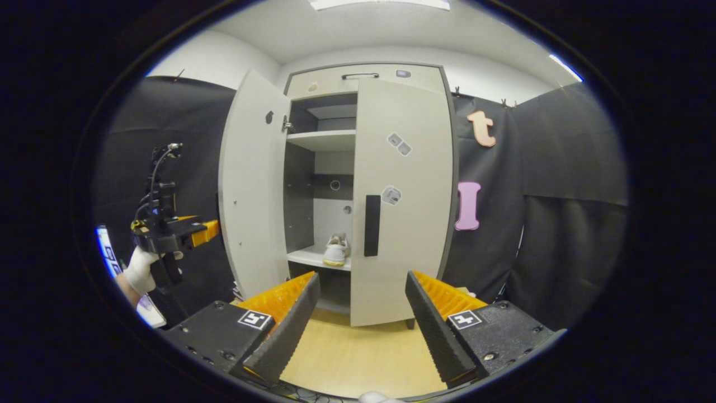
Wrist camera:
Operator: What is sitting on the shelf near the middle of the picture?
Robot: It is a light-coloured shoe.
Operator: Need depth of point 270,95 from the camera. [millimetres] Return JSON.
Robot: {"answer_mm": 344}
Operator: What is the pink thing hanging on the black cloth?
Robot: A letter I shape
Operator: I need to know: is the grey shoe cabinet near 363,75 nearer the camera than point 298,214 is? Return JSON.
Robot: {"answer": true}
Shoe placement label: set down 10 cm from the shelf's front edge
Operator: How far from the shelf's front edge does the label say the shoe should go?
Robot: 10 cm
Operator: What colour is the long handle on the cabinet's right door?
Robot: The long handle is black.
